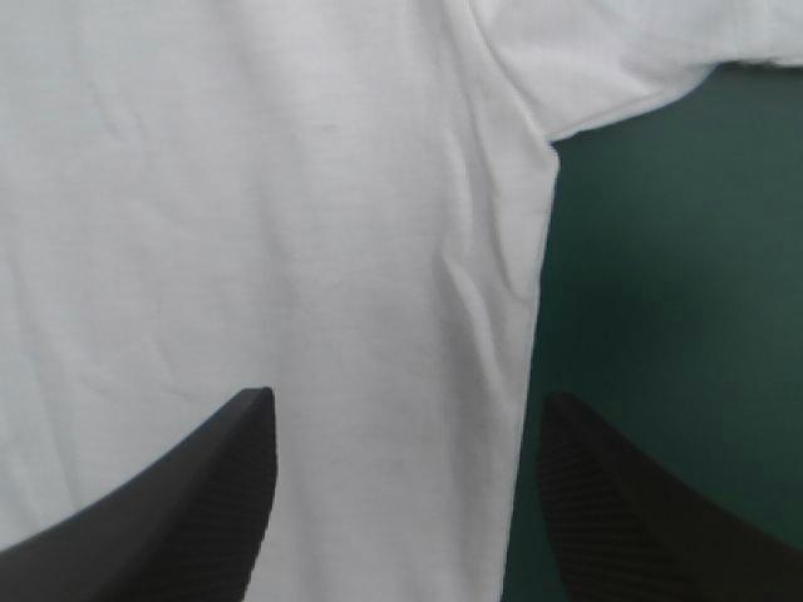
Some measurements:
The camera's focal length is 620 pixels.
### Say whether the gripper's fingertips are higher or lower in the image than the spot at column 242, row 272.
The gripper's fingertips are lower in the image.

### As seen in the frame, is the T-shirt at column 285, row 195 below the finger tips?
No.

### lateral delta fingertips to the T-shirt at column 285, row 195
For the T-shirt at column 285, row 195: 3.3 cm left.

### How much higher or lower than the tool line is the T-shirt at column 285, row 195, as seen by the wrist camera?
Jog 3.3 cm up.

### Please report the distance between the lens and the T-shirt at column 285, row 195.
17.1 cm, roughly.

